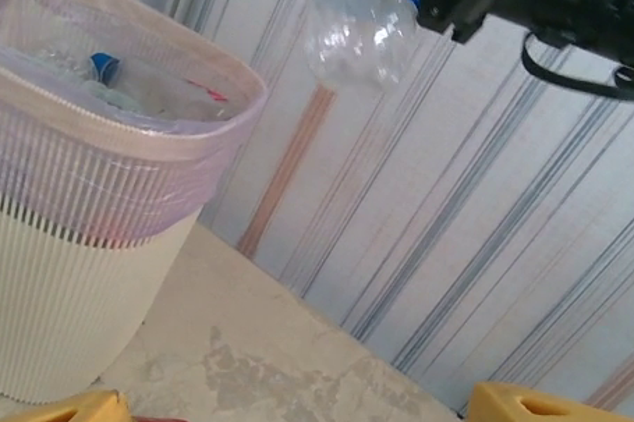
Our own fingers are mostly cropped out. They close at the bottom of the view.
Along where the gripper points, the separation between its tips and the bottle at (361,20) is 9 inches.
Looking down the gripper's axis, the fingertips are behind the bin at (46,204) by 10 inches.
Relative to the gripper, the bottle at (361,20) is on the right.
Seen from the wrist camera, the bin is offset from the fingertips by 6 inches left.
